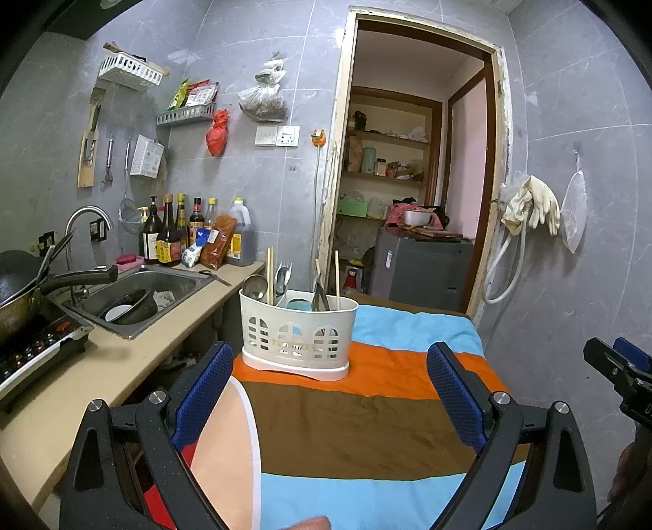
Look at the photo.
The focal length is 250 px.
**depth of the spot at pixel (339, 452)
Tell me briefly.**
The spot at pixel (339, 452) sits 25.2 cm from the camera.

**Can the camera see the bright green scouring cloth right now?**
Nope.

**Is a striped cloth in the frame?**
Yep.

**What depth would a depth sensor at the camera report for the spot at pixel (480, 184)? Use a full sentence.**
The picture puts the spot at pixel (480, 184) at a depth of 126.6 cm.

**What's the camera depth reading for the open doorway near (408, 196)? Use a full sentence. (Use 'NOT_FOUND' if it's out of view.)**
Looking through the camera, the open doorway near (408, 196) is about 216.1 cm away.

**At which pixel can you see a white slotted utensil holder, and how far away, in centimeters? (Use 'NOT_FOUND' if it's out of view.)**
(296, 334), 36.8 cm

